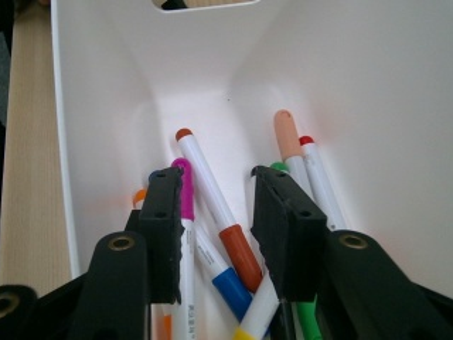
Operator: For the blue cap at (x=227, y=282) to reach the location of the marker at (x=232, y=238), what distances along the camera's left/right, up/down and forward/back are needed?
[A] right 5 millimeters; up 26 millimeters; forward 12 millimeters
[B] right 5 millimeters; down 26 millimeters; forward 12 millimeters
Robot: A
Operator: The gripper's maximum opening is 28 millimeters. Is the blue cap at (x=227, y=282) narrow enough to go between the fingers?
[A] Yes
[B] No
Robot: A
